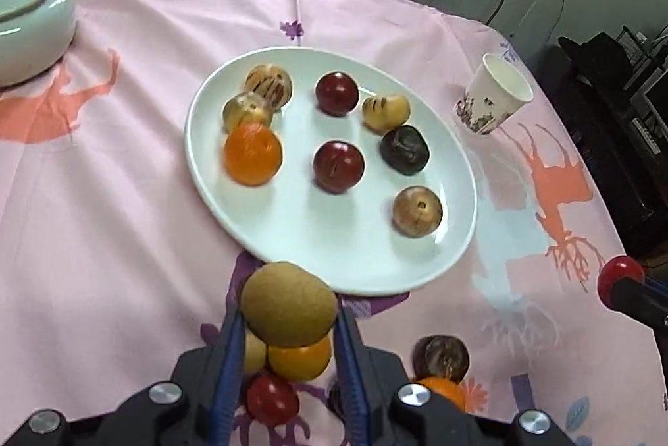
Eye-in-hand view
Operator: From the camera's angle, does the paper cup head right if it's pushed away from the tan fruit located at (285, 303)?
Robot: yes
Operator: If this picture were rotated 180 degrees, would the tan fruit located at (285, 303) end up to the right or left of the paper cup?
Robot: right
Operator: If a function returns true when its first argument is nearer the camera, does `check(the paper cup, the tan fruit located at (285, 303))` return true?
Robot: no
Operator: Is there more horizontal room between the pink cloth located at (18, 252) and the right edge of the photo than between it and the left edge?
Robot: yes
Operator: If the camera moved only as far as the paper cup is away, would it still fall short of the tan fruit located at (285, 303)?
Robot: no
